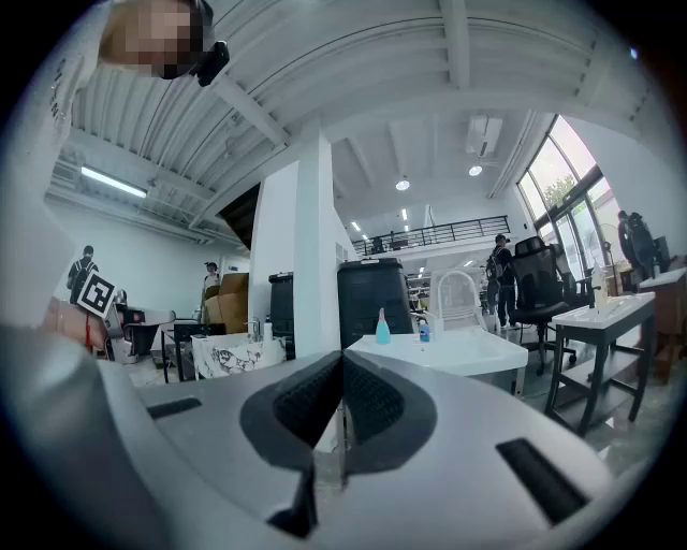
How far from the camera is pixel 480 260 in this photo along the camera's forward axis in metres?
4.785

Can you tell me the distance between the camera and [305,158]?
1200mm

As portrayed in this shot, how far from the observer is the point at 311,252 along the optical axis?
1006 millimetres

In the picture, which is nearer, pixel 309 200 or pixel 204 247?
pixel 309 200

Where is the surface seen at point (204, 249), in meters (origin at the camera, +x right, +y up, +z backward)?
(-3.244, 0.556, -3.104)

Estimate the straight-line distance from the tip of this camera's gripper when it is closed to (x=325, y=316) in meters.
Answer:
0.878

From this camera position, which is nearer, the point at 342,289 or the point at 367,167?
the point at 342,289

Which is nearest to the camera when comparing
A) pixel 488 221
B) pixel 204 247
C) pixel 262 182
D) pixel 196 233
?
pixel 262 182

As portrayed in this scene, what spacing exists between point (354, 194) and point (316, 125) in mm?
4919

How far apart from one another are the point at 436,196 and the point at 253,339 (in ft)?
21.221

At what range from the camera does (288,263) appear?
6.742ft

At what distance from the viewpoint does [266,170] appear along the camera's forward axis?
1.678 meters

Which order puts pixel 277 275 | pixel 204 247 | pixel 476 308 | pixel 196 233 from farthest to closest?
pixel 204 247 > pixel 196 233 > pixel 277 275 > pixel 476 308

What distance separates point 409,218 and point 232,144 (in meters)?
5.879

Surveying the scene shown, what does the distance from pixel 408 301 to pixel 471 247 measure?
5214mm

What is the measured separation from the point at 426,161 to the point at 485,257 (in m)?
3.811

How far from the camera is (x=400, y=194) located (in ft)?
17.986

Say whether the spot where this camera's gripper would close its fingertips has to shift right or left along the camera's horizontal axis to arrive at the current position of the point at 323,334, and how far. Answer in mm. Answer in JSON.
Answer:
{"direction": "left", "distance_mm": 104}

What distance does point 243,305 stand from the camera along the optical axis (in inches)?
61.91

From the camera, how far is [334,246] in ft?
3.945

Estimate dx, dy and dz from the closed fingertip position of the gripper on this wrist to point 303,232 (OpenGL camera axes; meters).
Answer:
(-0.261, 0.330, -0.955)

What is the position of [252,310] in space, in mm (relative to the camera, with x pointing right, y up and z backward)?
(-902, -377, -1482)

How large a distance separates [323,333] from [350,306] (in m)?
0.322

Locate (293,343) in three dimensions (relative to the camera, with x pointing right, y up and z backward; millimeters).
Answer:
(-419, -594, -1285)

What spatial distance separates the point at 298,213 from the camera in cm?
110.9

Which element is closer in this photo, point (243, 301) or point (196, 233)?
point (243, 301)

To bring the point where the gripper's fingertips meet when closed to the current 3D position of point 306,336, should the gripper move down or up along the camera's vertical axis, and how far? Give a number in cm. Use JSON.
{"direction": "down", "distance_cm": 33.1}
